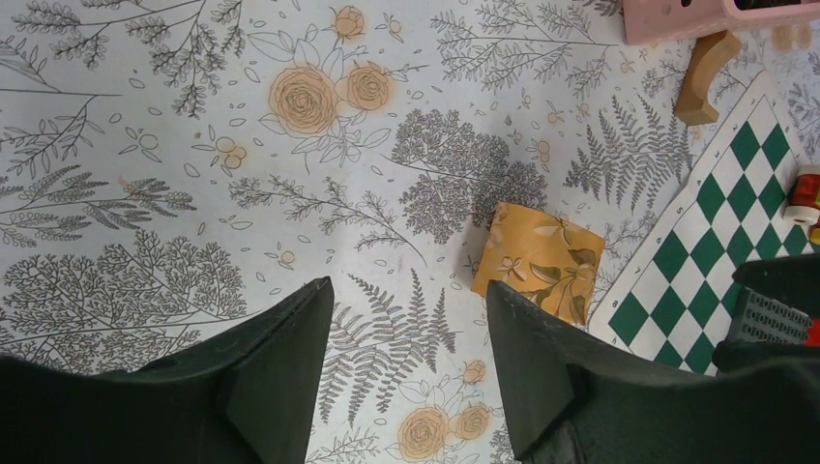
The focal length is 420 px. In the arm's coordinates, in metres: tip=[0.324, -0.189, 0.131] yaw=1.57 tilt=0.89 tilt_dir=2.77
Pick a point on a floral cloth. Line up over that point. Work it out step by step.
Floral cloth: pixel (257, 145)
Where the gripper would land: (328, 255)
Gap right in the picture ≈ -0.041 m
Gap up in the picture ≈ 0.065 m
Picture right, in the arm's axes = (cos(yaw), sin(yaw)) = (cos(1.57), sin(1.57)) = (0.001, 1.000)
Picture up, in the arm's axes = (-sin(yaw), cos(yaw)) = (-1.000, 0.001)
Move = gap right × picture right + gap up × picture up = -0.041 × (0.001, 1.000) + 0.065 × (-1.000, 0.001) = (-0.065, -0.041) m
Target = tip + move = (0.324, -0.189) + (-0.065, -0.041) = (0.259, -0.230) m
Length of the move = √((-0.065)² + (-0.041)²) = 0.077 m
Lined up before moving (within 0.02 m)? 0.077 ≥ 0.02, so no
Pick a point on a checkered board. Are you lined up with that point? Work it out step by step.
Checkered board: pixel (721, 227)
Where the gripper would land: (328, 255)
Gap right in the picture ≈ 0.390 m
Gap up in the picture ≈ 0.014 m
Picture right, in the arm's axes = (cos(yaw), sin(yaw)) = (cos(1.57), sin(1.57)) = (0.001, 1.000)
Picture up, in the arm's axes = (-sin(yaw), cos(yaw)) = (-1.000, 0.001)
Move = gap right × picture right + gap up × picture up = 0.390 × (0.001, 1.000) + 0.014 × (-1.000, 0.001) = (-0.014, 0.390) m
Target = tip + move = (0.324, -0.189) + (-0.014, 0.390) = (0.310, 0.201) m
Length of the move = √((-0.014)² + 0.390²) = 0.390 m
Lined up (within 0.02 m)? 0.390 ≥ 0.02, so no
